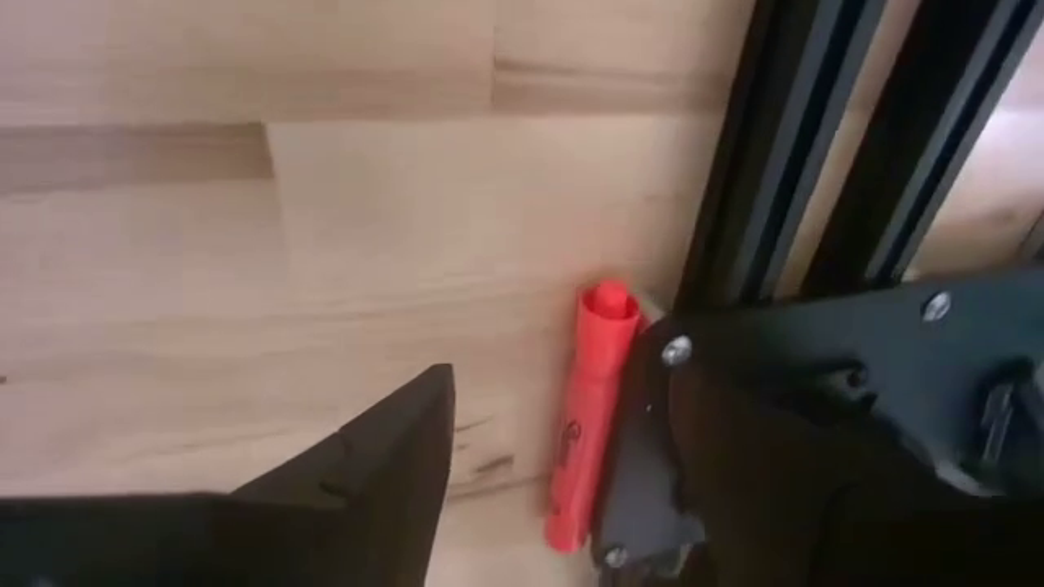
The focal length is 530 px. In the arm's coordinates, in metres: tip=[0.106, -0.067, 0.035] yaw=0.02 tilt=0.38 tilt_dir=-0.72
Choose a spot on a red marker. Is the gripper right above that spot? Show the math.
Red marker: pixel (607, 315)
Spot straight below the gripper: (502, 260)
Error right in the picture ≈ 0.030 m
Error up in the picture ≈ -0.018 m
Picture right, in the arm's axes = (cos(yaw), sin(yaw)) = (cos(0.02), sin(0.02)) = (1.000, 0.020)
Picture up, in the arm's axes = (-sin(yaw), cos(yaw)) = (-0.020, 1.000)
Move = error right × picture right + error up × picture up = 0.030 × (1.000, 0.020) + (-0.018) × (-0.020, 1.000) = (0.030, -0.017) m
New position = tip + move = (0.106, -0.067) + (0.030, -0.017) = (0.136, -0.084) m
Distance to move = √(0.030² + (-0.017)²) = 0.034 m
Lined up (within 0.02 m)? 0.034 ≥ 0.02, so no
